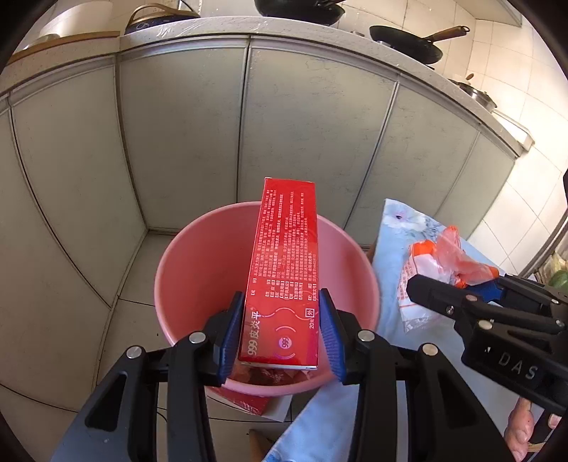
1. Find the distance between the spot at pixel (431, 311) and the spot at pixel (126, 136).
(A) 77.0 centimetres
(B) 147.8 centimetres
A
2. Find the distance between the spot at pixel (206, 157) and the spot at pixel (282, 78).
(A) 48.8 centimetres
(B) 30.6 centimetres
B
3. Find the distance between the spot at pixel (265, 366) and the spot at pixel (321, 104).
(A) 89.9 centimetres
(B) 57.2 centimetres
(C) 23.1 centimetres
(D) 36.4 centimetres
B
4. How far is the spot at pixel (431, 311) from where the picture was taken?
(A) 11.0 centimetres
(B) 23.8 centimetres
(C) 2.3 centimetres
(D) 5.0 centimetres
A
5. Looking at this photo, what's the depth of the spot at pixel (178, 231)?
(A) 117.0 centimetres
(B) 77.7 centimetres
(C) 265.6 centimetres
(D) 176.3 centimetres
B
